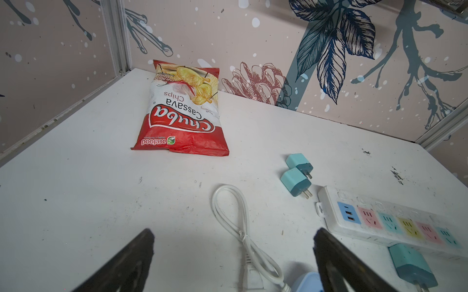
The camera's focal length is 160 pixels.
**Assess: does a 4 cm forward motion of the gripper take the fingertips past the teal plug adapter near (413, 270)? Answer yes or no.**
No.

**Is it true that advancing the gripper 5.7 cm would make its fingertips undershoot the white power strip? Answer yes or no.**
Yes.

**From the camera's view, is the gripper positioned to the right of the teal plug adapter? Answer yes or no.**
No.

